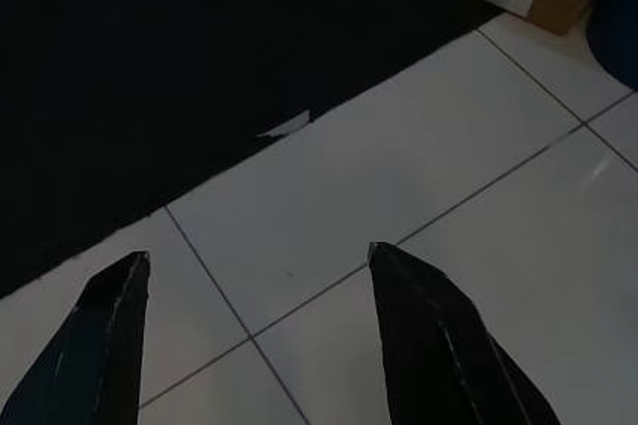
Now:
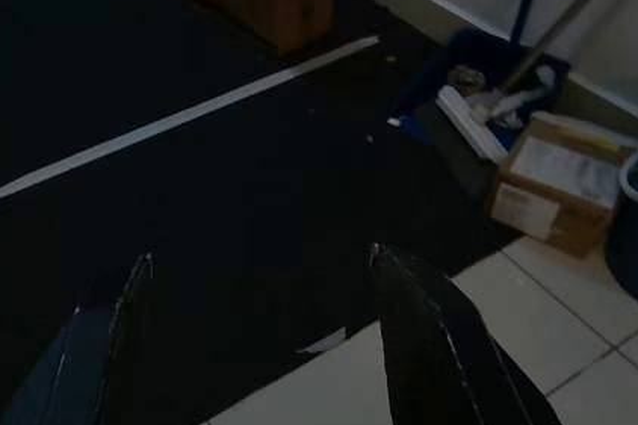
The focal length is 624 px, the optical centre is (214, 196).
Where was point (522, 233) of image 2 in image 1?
[501, 10]
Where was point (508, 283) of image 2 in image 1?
[482, 61]
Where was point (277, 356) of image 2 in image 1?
[237, 141]
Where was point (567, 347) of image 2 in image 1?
[537, 123]
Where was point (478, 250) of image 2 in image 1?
[453, 28]
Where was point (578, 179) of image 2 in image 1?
out of view
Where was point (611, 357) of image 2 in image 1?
[580, 133]
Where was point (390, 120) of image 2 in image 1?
out of view
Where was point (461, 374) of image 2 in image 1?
on the gripper
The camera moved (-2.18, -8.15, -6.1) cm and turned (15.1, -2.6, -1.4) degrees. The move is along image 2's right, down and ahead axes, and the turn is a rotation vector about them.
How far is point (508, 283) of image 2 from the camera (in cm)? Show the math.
Same point in image 1: (482, 61)
Lens distortion: small
Without the rotation = (482, 61) rotated by (-15.1, 2.6, 1.4) degrees = (512, 233)
Disparity in y = 233 - 283 = -50 px
Pixels from centre = 233 - 196 = 37 px
Depth = (focal length * move down - pixels from centre * move ahead) / disparity = (624 * (-8.15) - 37 * (-6.1)) / (-50) = (-5085.6 - (-225.7)) / (-50) = -4859.9 / (-50) = 97.2 cm
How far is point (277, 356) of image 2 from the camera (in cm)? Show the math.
Same point in image 1: (237, 141)
Lens distortion: small
Without the rotation = (237, 141) rotated by (-15.1, 2.6, 1.4) degrees = (265, 308)
Disparity in y = 308 - 356 = -48 px
Pixels from centre = 308 - 196 = 112 px
Depth = (focal length * move down - pixels from centre * move ahead) / disparity = (624 * (-8.15) - 112 * (-6.1)) / (-48) = (-5085.6 - (-683.2)) / (-48) = -4402.4 / (-48) = 91.7 cm
